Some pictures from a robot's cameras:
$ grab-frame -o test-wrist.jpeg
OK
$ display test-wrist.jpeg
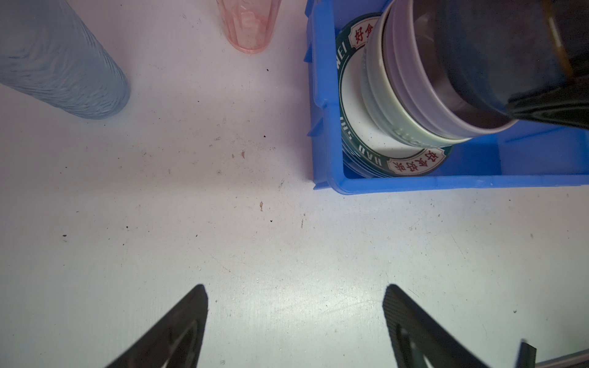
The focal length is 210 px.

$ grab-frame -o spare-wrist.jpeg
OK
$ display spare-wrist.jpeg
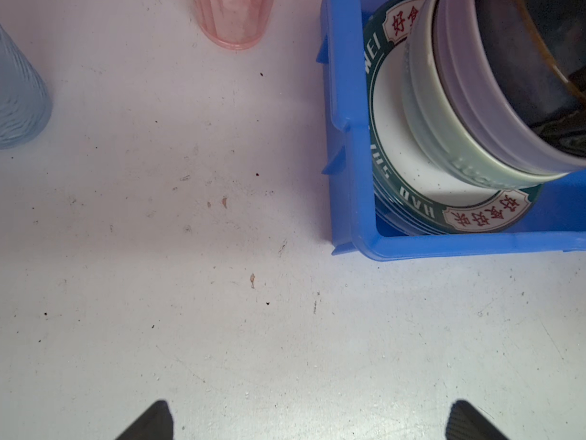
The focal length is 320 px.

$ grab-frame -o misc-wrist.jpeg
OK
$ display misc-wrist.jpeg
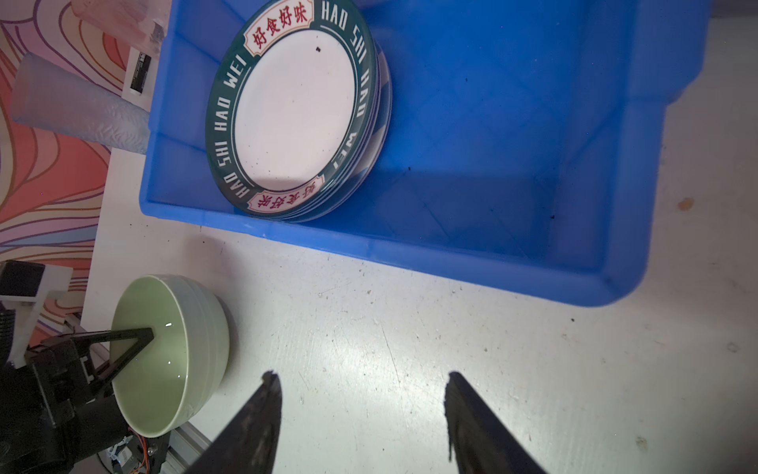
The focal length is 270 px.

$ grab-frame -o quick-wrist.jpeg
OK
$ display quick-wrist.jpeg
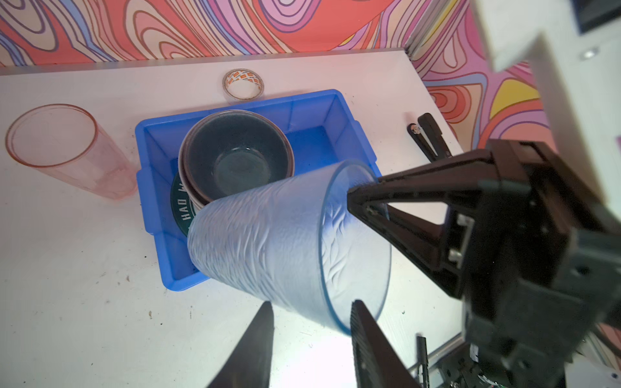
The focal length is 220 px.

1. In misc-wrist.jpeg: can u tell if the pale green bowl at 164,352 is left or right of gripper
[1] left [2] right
[1]
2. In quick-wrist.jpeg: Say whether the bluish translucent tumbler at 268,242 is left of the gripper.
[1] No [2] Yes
[2]
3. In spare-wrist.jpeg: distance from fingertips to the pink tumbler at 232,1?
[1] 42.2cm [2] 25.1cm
[2]
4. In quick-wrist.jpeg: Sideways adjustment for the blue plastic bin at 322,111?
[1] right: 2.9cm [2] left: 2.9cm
[1]
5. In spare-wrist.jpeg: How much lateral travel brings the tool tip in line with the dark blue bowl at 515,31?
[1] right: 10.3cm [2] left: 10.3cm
[1]
